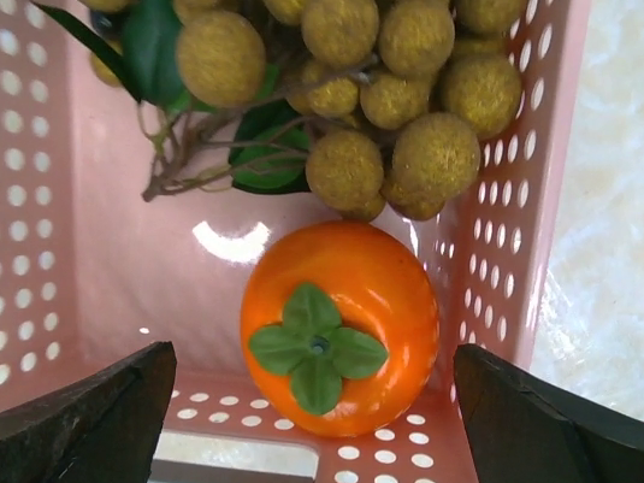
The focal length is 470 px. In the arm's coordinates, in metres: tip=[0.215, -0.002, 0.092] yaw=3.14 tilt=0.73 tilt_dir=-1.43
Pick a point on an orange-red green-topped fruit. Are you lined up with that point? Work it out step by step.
Orange-red green-topped fruit: at (342, 325)
Spot straight below the gripper: (324, 338)
Offset right in the picture ≈ 0.007 m
Offset up in the picture ≈ 0.005 m
Picture right, in the arm's axes = (cos(yaw), sin(yaw)) = (cos(3.14), sin(3.14)) = (-1.000, 0.002)
Picture up, in the arm's axes = (-sin(yaw), cos(yaw)) = (-0.002, -1.000)
Move = offset right · picture right + offset up · picture up = 0.007 · (-1.000, 0.002) + 0.005 · (-0.002, -1.000) = (-0.007, -0.005) m
Goal = tip + move = (0.215, -0.002) + (-0.007, -0.005) = (0.208, -0.007) m
Distance to move = √((-0.007)² + (-0.005)²) = 0.009 m
Lined up (within 0.02 m)? 0.009 < 0.02, so yes
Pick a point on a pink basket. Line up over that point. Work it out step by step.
Pink basket: at (66, 271)
Spot straight below the gripper: (324, 338)
Offset right in the picture ≈ -0.134 m
Offset up in the picture ≈ 0.018 m
Picture right, in the arm's axes = (cos(yaw), sin(yaw)) = (cos(3.14), sin(3.14)) = (-1.000, 0.002)
Picture up, in the arm's axes = (-sin(yaw), cos(yaw)) = (-0.002, -1.000)
Move = offset right · picture right + offset up · picture up = -0.134 · (-1.000, 0.002) + 0.018 · (-0.002, -1.000) = (0.134, -0.018) m
Goal = tip + move = (0.215, -0.002) + (0.134, -0.018) = (0.349, -0.020) m
Distance to move = √(0.134² + (-0.018)²) = 0.135 m
Lined up before the move (within 0.02 m)? 0.135 ≥ 0.02, so no
